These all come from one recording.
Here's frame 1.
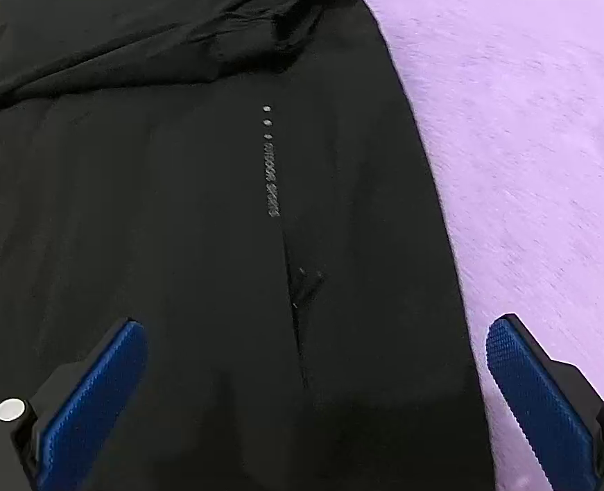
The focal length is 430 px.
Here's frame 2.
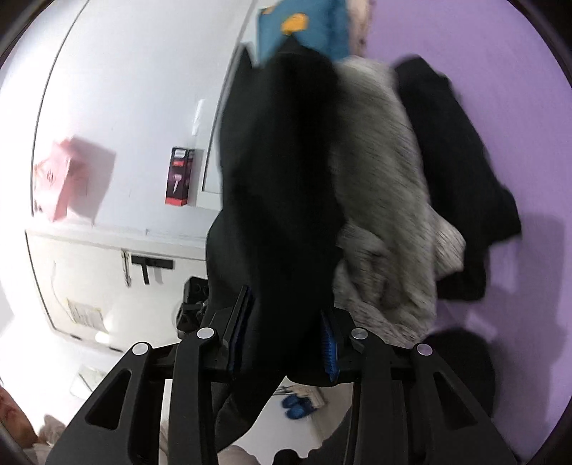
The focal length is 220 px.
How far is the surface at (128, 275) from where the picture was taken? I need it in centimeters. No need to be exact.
Around 95 cm
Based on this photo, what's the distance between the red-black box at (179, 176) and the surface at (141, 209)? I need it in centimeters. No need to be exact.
Around 30 cm
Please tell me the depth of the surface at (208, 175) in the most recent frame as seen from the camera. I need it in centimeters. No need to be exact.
Around 76 cm
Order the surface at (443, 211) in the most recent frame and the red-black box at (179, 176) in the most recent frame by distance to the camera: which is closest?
The surface at (443, 211) in the most recent frame
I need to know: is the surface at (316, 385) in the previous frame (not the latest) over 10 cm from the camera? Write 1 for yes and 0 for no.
1
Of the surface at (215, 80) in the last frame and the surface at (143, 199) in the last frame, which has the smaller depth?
The surface at (215, 80) in the last frame
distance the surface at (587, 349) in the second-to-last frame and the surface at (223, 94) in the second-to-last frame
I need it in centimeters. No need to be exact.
Around 27 cm
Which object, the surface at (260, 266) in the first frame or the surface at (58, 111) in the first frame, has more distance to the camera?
The surface at (58, 111) in the first frame
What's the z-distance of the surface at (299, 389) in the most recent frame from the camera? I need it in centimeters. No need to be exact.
Around 114 cm
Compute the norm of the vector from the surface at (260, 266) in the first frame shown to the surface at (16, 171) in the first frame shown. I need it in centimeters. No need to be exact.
Around 22 cm
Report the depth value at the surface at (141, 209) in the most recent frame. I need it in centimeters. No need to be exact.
Around 86 cm
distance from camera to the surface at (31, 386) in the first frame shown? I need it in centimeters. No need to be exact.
Around 19 cm
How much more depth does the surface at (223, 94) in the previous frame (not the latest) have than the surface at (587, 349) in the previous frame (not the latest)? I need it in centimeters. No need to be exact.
Around 12 cm
